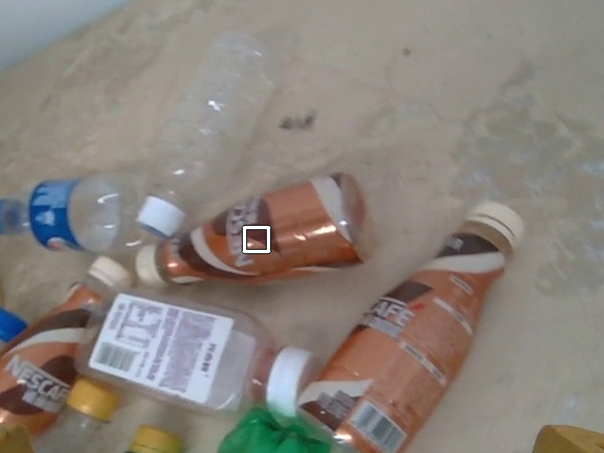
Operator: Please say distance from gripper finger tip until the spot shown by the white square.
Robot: Around 21.2 centimeters
